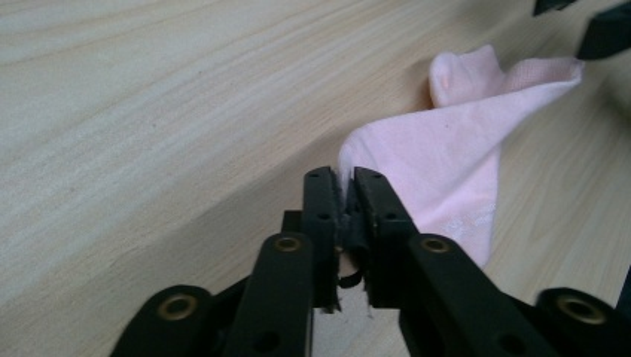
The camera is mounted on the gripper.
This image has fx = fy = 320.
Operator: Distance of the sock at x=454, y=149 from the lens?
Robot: 14.1 centimeters from the camera.
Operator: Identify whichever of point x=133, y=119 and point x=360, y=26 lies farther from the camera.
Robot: Point x=360, y=26 is further away.
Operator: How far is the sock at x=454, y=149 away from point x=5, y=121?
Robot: I'd say 16.2 centimeters.
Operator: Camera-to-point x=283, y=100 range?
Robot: It's roughly 13.8 centimeters from the lens.
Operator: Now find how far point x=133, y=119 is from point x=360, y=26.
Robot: About 12.0 centimeters.
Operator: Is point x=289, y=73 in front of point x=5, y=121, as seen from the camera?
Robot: Nope
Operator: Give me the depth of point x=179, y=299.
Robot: Approximately 5.9 centimeters.
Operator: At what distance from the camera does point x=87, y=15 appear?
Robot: The camera is 11.6 centimeters from point x=87, y=15.
